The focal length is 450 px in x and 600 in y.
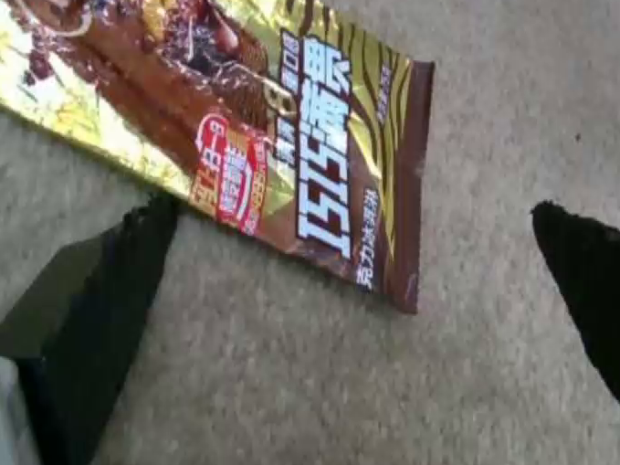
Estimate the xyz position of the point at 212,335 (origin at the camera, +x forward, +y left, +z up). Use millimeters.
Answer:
(117, 26, -20)

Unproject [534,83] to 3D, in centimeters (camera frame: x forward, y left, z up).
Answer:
(20.7, -10.8, 5.4)

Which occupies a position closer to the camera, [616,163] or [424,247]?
[424,247]

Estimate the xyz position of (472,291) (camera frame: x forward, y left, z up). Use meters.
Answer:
(0.155, -0.057, -0.016)

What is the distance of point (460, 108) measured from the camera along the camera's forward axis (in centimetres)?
17.9

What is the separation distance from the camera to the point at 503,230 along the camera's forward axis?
0.169m

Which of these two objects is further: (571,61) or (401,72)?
(571,61)

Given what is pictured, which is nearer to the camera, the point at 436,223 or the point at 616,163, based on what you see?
the point at 436,223

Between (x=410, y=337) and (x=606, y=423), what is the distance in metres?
0.088

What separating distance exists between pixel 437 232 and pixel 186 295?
3.41 inches

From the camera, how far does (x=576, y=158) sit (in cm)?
20.3

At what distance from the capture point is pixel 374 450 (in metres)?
0.127

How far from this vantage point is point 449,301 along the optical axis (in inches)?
5.90

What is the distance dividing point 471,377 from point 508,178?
6.8 centimetres

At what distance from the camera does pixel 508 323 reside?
15.8cm

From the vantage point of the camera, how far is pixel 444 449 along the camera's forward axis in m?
0.136

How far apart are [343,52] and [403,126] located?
2.9 cm

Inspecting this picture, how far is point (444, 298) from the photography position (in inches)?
5.87

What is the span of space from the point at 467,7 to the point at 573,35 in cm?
8.1

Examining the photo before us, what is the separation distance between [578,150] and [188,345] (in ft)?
0.623

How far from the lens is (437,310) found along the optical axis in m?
0.147
